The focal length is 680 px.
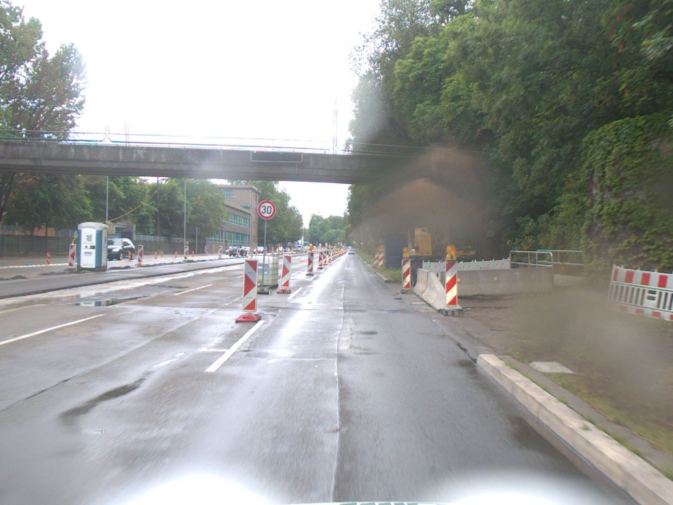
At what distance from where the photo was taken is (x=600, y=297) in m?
15.9

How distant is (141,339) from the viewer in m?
11.1

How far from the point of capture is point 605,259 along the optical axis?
50.9 ft

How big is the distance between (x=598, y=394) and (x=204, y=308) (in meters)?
11.3

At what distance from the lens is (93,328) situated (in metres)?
12.4

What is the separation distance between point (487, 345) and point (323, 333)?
3.02 metres

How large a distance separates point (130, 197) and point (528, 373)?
7463 cm

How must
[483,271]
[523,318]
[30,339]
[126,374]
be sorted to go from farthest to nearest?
1. [483,271]
2. [523,318]
3. [30,339]
4. [126,374]

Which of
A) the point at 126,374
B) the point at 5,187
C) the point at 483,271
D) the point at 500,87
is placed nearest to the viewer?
the point at 126,374

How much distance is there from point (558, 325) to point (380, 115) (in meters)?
34.5

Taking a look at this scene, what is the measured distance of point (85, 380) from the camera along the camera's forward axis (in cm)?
779

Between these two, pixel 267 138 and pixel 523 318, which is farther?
pixel 267 138

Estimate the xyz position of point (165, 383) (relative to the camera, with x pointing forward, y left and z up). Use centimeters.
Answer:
(763, 188, -138)

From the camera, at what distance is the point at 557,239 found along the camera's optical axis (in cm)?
2564

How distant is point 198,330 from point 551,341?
6260 mm

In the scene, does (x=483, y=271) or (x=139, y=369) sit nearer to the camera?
(x=139, y=369)

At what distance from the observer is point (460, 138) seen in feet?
124

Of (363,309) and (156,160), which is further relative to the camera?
(156,160)

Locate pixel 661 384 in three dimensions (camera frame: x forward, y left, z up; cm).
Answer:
(747, -359, -139)

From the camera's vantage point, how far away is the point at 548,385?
23.2 ft

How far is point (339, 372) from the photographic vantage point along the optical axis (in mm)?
8357

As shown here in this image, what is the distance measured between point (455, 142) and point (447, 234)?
12983 mm

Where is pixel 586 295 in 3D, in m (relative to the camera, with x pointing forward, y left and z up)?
(17.49, -6.44, -1.06)
